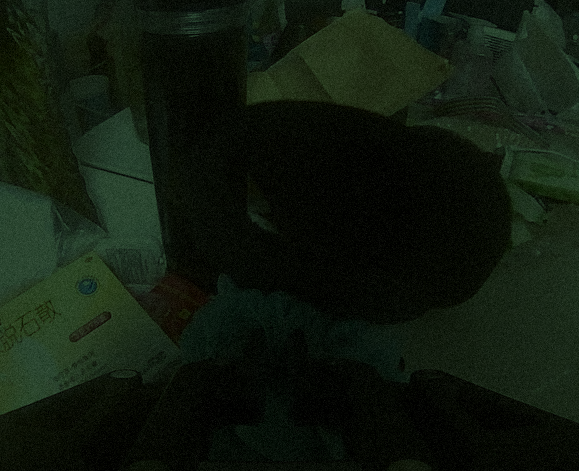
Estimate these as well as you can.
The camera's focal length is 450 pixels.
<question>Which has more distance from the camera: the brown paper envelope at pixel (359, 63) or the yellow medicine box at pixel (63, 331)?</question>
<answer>The farther one is the brown paper envelope.</answer>
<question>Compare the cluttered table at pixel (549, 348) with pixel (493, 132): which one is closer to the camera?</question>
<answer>Pretty sure it's the cluttered table at pixel (549, 348).</answer>
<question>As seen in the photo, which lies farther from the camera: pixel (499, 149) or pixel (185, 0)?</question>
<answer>Farther: pixel (499, 149)</answer>
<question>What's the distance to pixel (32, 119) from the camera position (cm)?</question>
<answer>Estimated at 26.5 centimeters.</answer>
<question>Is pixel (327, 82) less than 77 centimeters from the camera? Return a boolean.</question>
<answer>true</answer>
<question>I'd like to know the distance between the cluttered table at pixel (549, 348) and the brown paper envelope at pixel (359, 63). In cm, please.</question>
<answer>Roughly 27.9 centimeters in a straight line.</answer>
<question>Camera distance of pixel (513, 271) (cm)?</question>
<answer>Roughly 34.3 centimeters from the viewpoint.</answer>
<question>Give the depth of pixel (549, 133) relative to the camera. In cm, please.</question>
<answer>Its depth is about 53.1 centimeters.</answer>
